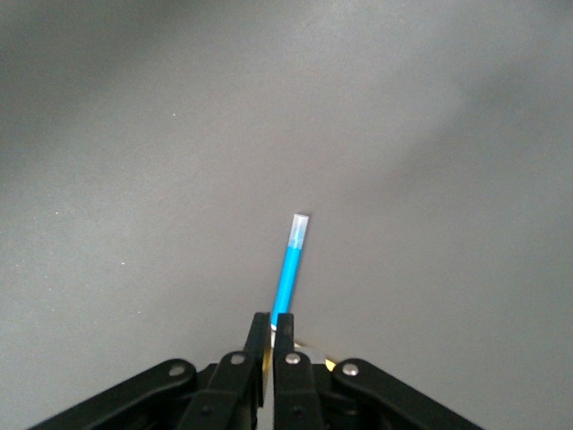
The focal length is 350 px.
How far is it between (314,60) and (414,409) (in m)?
0.323

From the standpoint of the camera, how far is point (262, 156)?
0.356m

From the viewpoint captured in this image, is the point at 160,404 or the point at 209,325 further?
the point at 209,325

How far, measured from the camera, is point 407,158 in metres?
0.366

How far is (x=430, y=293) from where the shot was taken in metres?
0.401

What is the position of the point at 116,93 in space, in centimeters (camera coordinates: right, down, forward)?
(-16.8, -12.0, 33.5)

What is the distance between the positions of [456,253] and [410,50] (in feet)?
0.735

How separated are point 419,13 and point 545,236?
0.285m

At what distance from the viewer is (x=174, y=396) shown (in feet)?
0.344

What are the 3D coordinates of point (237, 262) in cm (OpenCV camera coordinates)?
(-5.6, 5.0, 37.7)

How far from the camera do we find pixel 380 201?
0.374 metres

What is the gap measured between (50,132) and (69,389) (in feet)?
0.942

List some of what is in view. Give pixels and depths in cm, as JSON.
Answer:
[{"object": "blue marker", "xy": [291, 265], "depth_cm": 37.8}]

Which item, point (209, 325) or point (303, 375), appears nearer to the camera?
point (303, 375)

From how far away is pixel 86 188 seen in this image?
13.83 inches

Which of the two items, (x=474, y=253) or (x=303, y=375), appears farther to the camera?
(x=474, y=253)

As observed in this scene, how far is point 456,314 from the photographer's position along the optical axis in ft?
1.340

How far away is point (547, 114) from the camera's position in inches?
14.45
